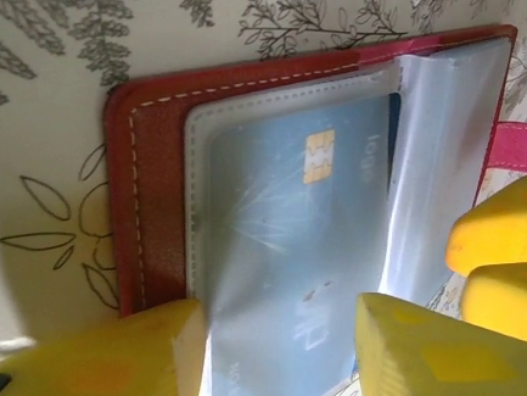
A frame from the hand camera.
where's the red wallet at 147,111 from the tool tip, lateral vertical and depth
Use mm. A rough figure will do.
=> 21 millimeters left, 44 millimeters up and 1 millimeter back.
